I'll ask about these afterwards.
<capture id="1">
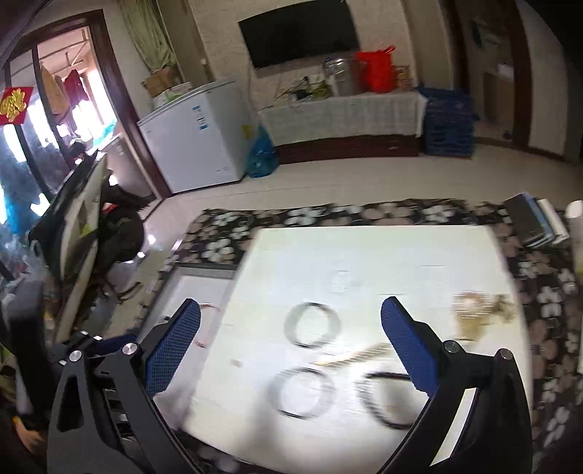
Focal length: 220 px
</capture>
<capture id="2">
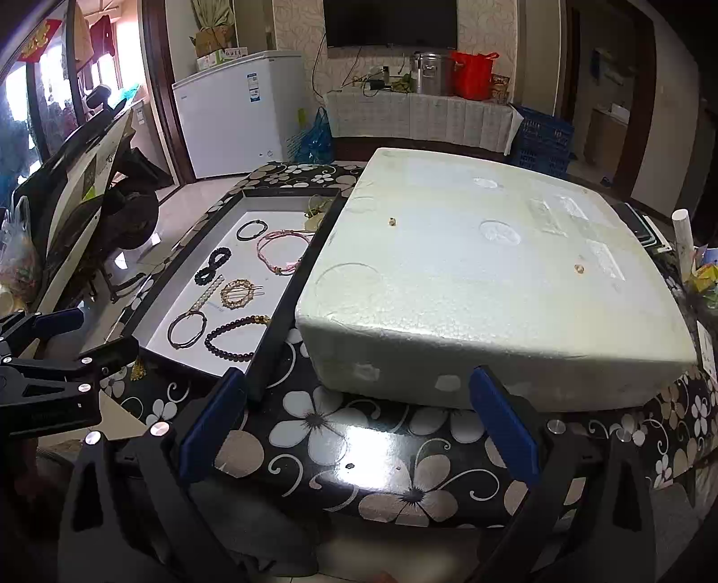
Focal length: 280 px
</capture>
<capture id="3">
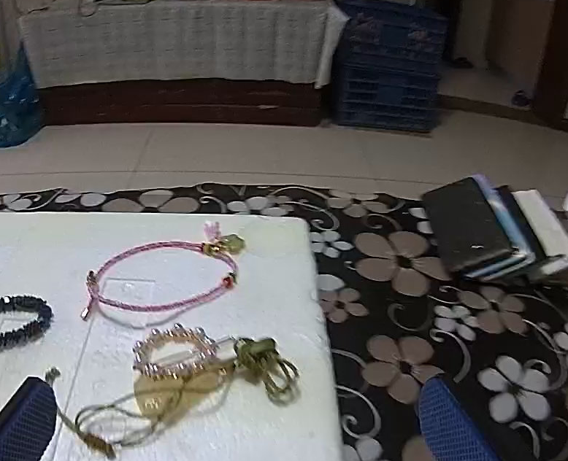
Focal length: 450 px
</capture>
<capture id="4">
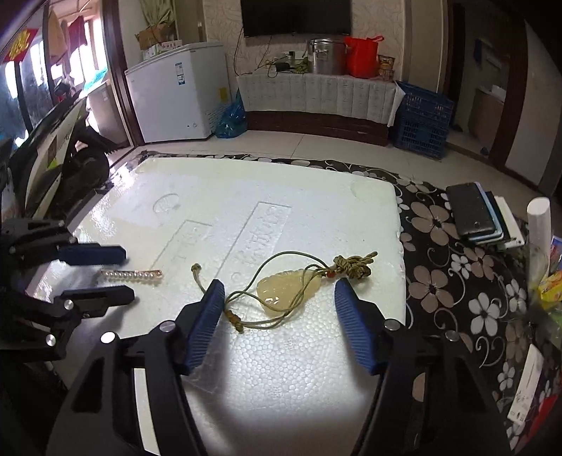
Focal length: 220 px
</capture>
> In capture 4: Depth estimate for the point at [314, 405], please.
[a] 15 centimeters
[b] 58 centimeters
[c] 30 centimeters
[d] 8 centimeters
[d]
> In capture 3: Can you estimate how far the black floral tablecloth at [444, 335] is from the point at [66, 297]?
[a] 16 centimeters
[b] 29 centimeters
[b]
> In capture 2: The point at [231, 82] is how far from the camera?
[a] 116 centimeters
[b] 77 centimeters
[a]
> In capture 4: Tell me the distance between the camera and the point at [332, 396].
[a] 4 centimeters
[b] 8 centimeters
[b]
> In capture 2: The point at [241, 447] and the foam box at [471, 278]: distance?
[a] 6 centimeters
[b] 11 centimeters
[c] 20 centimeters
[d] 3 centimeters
[c]
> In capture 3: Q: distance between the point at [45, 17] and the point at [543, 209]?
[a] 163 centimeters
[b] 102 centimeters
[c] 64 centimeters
[a]
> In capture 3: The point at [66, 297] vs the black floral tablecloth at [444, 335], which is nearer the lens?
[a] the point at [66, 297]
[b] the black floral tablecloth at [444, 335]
[a]
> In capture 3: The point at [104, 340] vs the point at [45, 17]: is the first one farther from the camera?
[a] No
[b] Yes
[a]
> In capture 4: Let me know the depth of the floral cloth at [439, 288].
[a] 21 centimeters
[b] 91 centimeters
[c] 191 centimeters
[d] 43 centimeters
[a]
